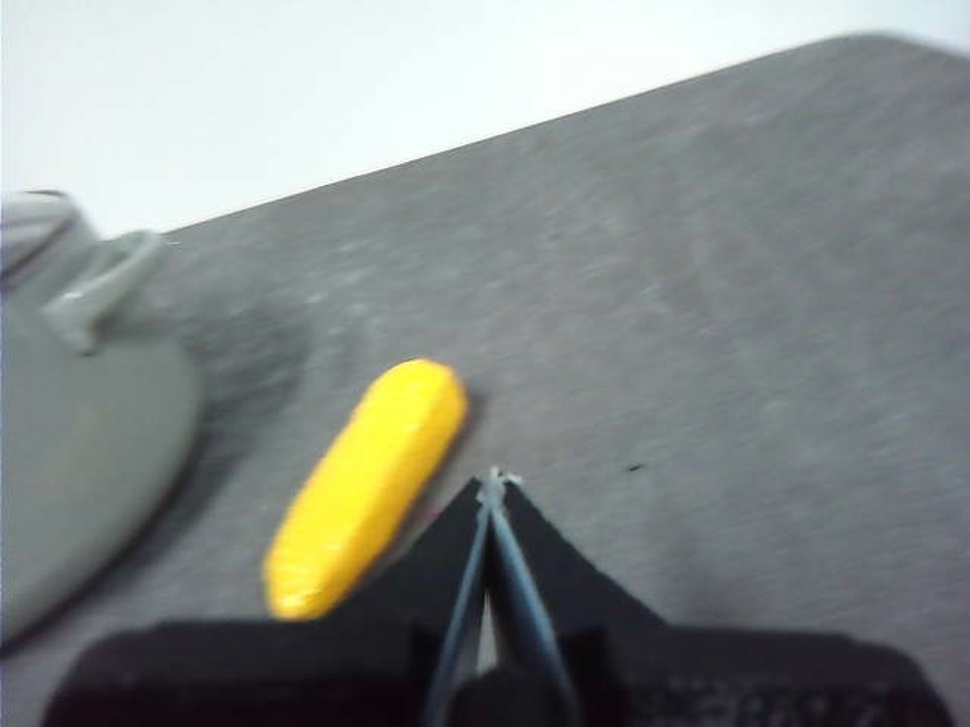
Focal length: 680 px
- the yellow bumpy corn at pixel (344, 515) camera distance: 273 millimetres
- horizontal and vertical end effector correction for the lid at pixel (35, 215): 209 millimetres to the left, 21 millimetres up
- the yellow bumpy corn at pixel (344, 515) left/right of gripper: left
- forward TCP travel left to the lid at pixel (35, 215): 209 millimetres
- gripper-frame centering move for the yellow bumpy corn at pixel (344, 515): 61 millimetres to the left, 84 millimetres down
